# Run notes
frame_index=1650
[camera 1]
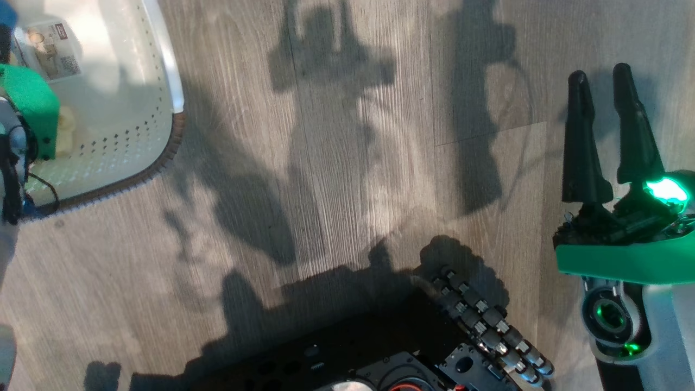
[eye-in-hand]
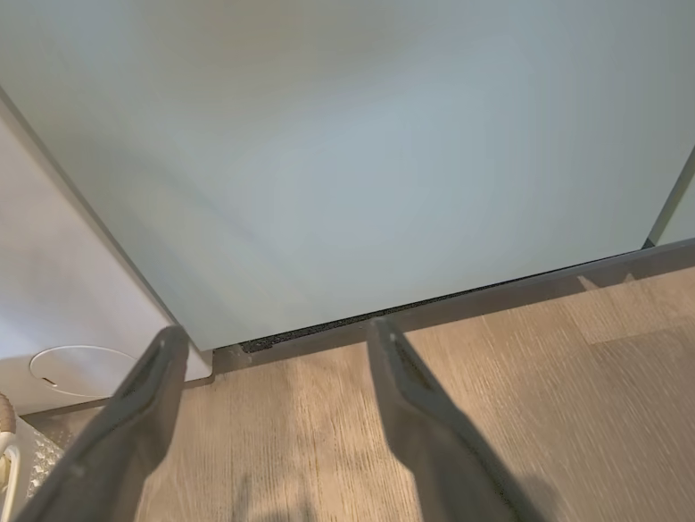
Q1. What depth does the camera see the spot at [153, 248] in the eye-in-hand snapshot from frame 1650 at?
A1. 29.8 centimetres

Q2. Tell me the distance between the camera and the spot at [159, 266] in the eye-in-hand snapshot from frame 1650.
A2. 31.3 centimetres

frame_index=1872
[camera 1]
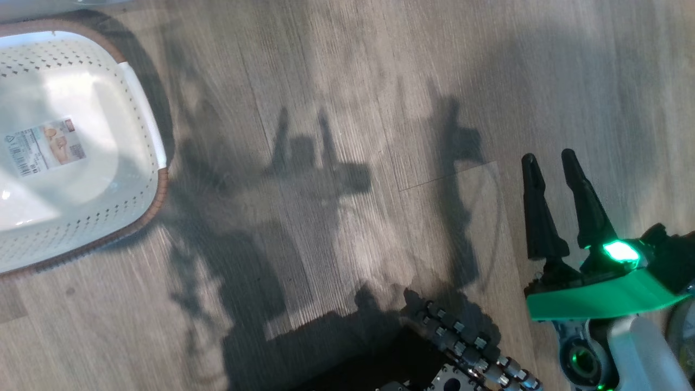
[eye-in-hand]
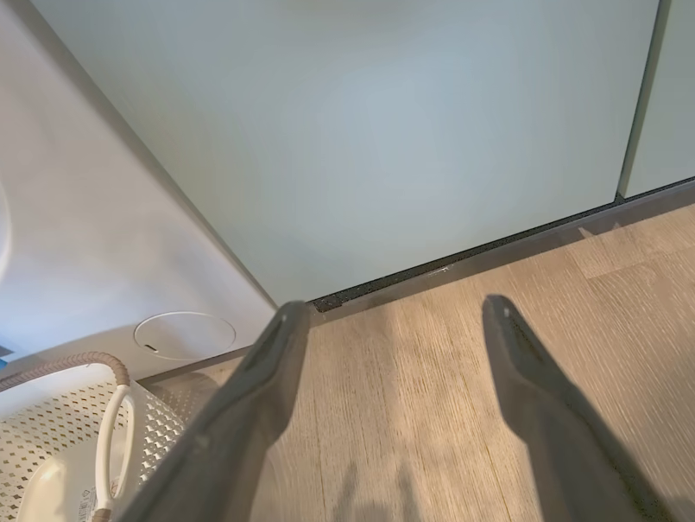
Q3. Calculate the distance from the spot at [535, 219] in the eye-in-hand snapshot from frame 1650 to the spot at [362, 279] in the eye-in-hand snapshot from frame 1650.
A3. 14.0 centimetres

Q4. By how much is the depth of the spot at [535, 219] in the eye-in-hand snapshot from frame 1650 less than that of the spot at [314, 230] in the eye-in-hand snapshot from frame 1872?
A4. 6.4 centimetres

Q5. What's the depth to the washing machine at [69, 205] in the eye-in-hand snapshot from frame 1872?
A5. 36.7 centimetres

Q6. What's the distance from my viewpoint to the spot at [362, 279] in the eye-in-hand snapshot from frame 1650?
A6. 37.5 centimetres

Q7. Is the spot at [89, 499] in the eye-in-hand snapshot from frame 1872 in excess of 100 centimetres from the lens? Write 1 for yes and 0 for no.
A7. 0

